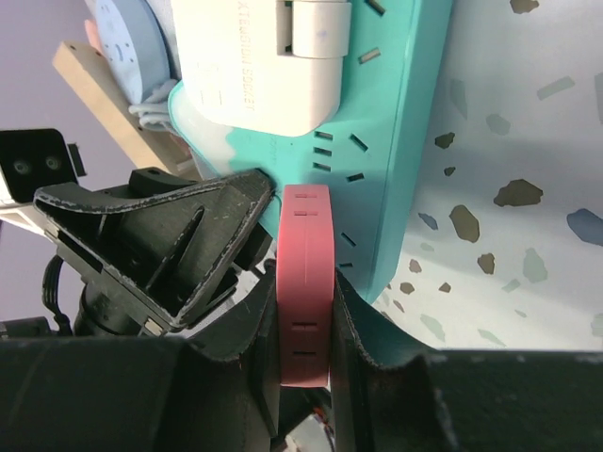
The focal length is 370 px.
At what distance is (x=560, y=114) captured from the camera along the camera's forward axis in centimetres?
11.4

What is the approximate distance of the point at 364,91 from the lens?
0.390ft

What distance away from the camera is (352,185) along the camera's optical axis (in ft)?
0.458

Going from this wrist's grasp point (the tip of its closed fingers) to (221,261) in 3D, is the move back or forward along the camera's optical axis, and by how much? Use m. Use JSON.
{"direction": "forward", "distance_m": 0.022}

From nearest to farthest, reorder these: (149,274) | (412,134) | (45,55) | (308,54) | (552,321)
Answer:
(308,54), (412,134), (552,321), (149,274), (45,55)

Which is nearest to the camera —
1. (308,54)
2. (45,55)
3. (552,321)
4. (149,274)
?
(308,54)

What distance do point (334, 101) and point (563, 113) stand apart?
0.071m

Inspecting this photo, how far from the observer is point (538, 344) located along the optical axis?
0.034 m

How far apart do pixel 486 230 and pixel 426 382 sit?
136 mm

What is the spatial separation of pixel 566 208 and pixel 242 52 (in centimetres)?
11.9

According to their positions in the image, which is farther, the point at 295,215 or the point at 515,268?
the point at 515,268

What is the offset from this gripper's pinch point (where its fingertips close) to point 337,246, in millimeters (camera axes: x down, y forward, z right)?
(-12, 6, 13)

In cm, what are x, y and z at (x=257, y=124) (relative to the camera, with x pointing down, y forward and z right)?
(-3.5, 12.1, -1.7)

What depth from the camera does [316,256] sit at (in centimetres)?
10.9

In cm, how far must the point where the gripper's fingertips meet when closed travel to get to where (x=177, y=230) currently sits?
7.1

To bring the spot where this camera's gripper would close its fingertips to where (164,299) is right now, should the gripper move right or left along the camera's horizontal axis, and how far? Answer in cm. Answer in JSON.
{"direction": "left", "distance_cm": 6.8}

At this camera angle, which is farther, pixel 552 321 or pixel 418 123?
pixel 552 321

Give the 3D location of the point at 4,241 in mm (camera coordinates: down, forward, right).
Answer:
(14, 538, -448)

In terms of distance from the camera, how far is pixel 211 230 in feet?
0.568

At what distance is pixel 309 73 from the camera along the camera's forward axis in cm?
10.6

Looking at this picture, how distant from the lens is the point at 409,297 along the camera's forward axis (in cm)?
23.2

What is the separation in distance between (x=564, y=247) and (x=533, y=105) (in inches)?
2.10

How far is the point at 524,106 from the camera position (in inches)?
4.76

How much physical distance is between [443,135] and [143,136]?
12.47 inches

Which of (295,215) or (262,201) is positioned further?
(262,201)

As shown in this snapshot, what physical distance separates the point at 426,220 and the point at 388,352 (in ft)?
0.421

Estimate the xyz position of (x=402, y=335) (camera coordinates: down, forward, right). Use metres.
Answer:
(0.023, 0.081, 0.020)
